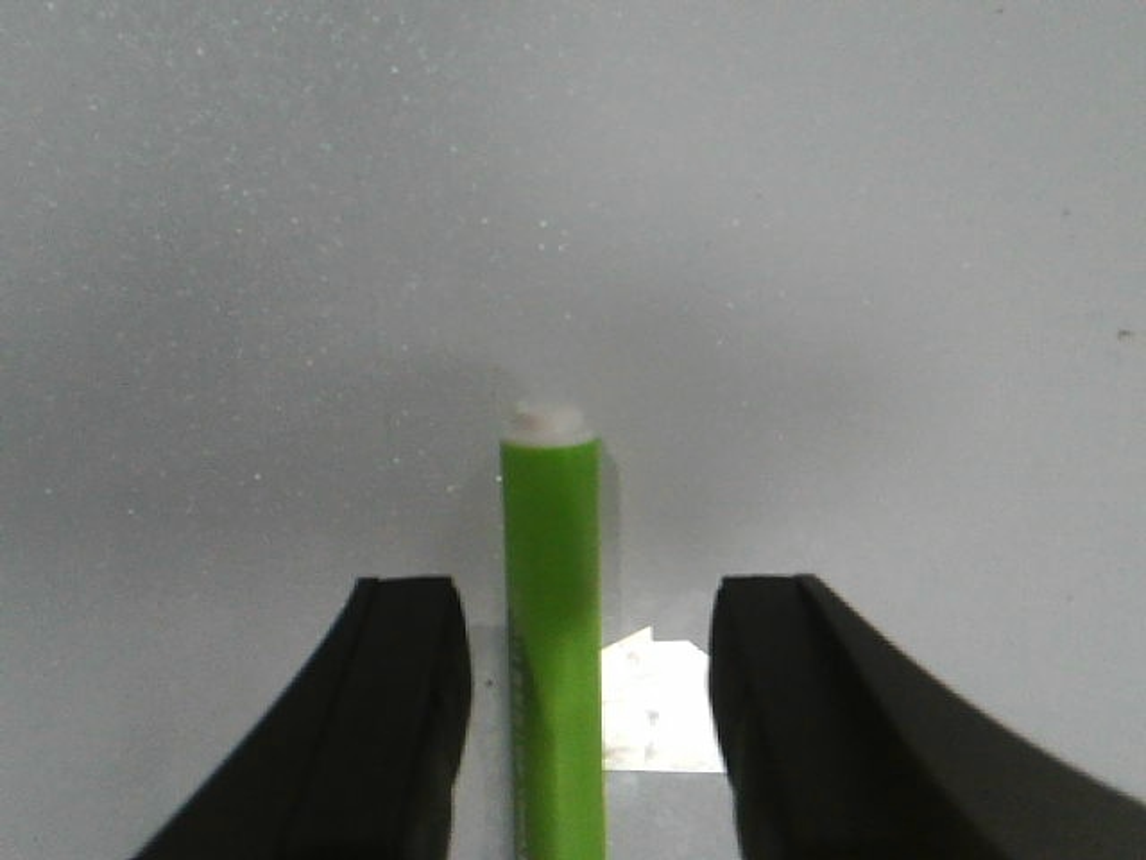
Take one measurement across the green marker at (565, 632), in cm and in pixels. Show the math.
Physical size: about 1.5 cm
Edges: (509, 634), (601, 632)
Apparent size = sqrt((601 - 509)^2 + (634 - 632)^2) = 92 px
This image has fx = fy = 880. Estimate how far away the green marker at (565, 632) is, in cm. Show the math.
Depth = focal length * physical size / apparent size = 880 * 1.5 / 92 = 14.3 cm
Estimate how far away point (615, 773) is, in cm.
15.7
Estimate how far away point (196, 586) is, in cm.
15.0
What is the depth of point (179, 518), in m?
0.149
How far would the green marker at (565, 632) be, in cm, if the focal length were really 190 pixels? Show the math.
Depth = focal length * physical size / apparent size = 190 * 1.5 / 92 = 3.1 cm
